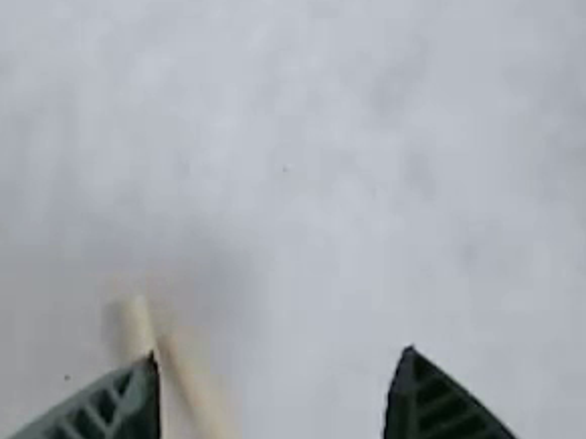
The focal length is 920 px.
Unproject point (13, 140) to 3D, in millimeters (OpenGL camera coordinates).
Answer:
(-57, 16, -181)

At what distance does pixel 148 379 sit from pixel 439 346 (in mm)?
77

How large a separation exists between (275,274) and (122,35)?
0.057 meters

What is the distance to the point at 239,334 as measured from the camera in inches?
7.18

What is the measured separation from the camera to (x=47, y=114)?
0.182m

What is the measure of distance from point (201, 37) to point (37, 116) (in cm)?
3.7

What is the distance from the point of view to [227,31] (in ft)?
0.604

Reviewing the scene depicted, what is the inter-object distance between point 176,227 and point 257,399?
0.038 metres

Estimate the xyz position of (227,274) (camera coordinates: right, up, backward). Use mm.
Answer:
(-13, -11, -183)

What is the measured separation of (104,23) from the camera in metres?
0.183

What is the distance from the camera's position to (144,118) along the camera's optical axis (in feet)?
0.600

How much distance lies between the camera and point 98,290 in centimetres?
18.1

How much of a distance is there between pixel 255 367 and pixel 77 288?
39mm

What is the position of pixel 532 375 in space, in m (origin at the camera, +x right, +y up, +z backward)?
(0.045, -0.030, -0.183)

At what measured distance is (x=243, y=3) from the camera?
7.26 inches

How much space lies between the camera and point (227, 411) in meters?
0.182

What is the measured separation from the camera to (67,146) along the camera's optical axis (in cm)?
18.2
